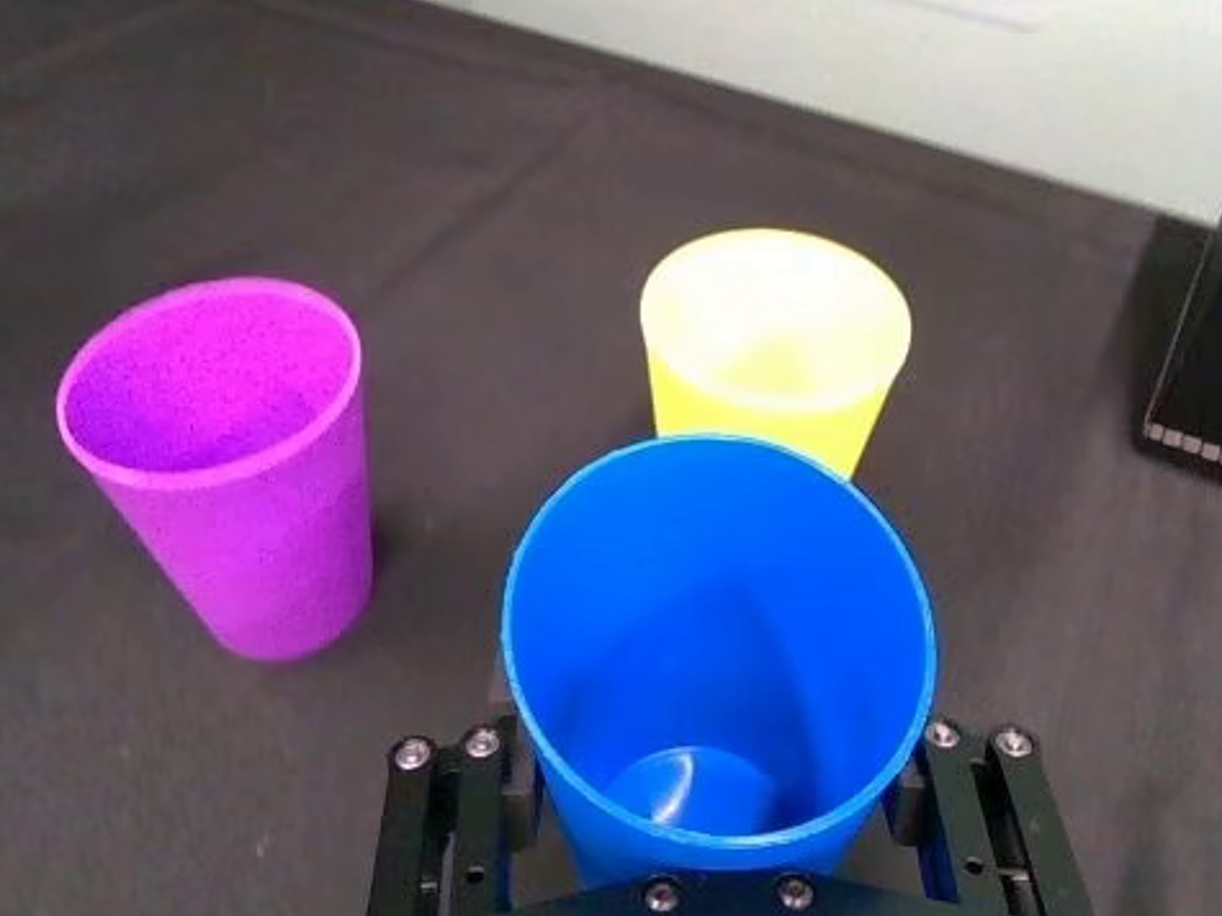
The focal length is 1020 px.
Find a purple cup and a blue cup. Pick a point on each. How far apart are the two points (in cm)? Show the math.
Purple cup: pixel (212, 405), depth ≈ 25.9 cm
Blue cup: pixel (721, 641), depth ≈ 18.1 cm
Gap in the image plane ≈ 12.9 cm
Depth gap = 25.9 - 18.1 = 7.8 cm
Distance = √(gap in the image plane² + depth gap²) = √(12.9² + 7.8²) = 15.1 cm
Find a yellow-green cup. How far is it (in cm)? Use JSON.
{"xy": [778, 333], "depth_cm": 27.7}
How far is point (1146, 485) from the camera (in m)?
0.312
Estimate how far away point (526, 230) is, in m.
0.407
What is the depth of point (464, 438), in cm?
32.3
